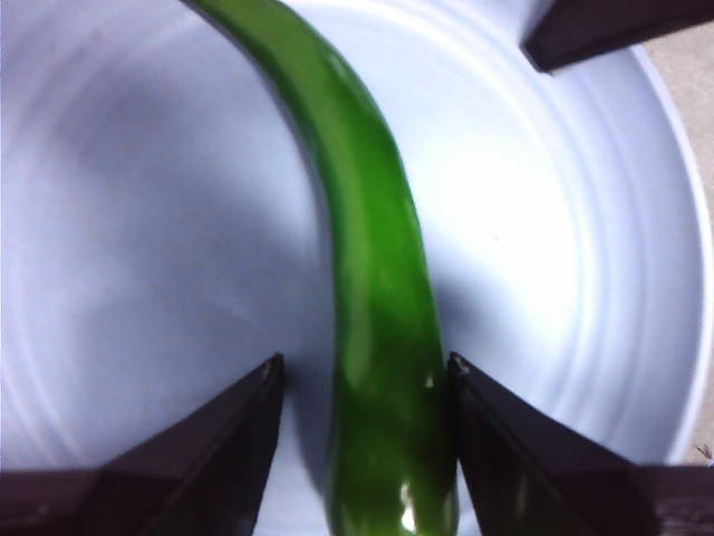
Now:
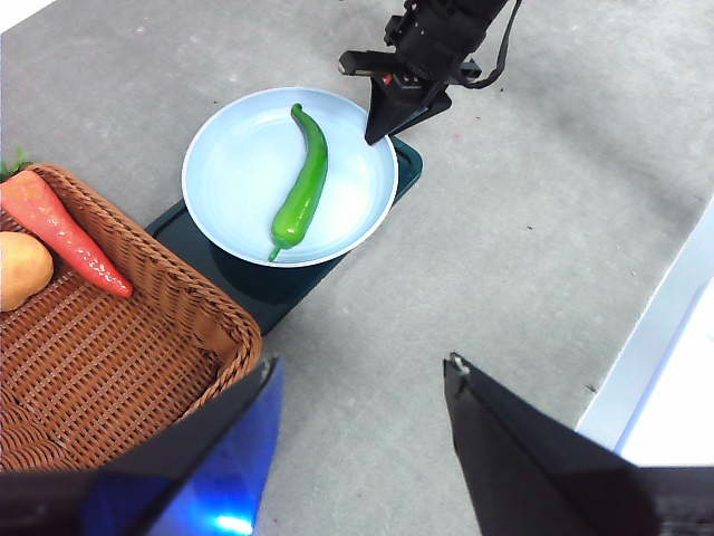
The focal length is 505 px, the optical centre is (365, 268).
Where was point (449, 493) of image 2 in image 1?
out of view
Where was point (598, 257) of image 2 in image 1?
out of view
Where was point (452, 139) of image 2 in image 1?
out of view
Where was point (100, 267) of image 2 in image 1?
out of view
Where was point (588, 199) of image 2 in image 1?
out of view
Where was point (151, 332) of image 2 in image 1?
out of view
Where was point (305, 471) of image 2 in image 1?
out of view
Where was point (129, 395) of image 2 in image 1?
out of view
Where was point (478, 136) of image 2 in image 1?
out of view
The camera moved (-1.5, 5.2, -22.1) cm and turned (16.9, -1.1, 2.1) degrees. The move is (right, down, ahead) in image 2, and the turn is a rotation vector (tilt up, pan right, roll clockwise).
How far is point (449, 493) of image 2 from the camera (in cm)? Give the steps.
In image 1: out of view, so can't triangulate
Depth by eye ≈ 39.2 cm
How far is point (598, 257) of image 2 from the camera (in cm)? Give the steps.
In image 1: out of view, so can't triangulate
Depth by eye ≈ 48.6 cm
